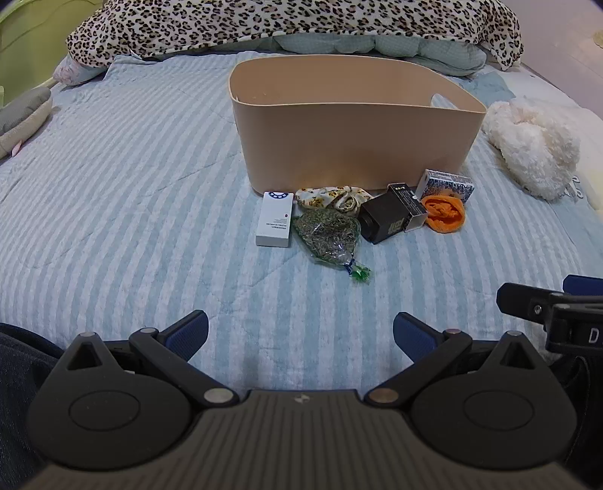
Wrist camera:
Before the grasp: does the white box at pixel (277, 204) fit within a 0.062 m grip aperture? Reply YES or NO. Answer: YES
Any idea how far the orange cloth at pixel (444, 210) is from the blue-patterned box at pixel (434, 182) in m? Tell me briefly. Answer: Looks like 0.032 m.
